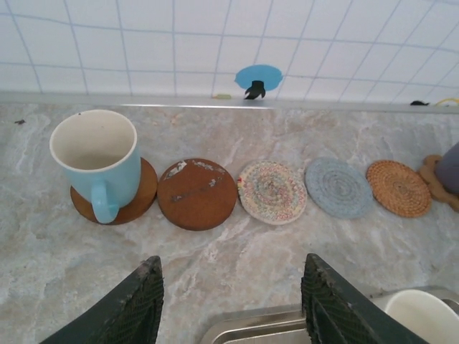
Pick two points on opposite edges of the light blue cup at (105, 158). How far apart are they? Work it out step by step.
Real size ≈ 11.4 cm
Edge pixels: (75, 114), (132, 199)
Apparent size = sqrt((132 - 75)^2 + (199 - 114)^2) = 102 px
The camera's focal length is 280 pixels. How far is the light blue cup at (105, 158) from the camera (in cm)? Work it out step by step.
Distance from the camera = focal length * real size / apparent size = 280 * 11.4 / 102 = 31.3 cm
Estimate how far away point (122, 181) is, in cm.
29.5
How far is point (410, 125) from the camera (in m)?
0.559
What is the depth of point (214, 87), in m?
0.530
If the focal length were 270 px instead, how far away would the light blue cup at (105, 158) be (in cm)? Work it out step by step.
Distance from the camera = focal length * real size / apparent size = 270 * 11.4 / 102 = 30.2 cm
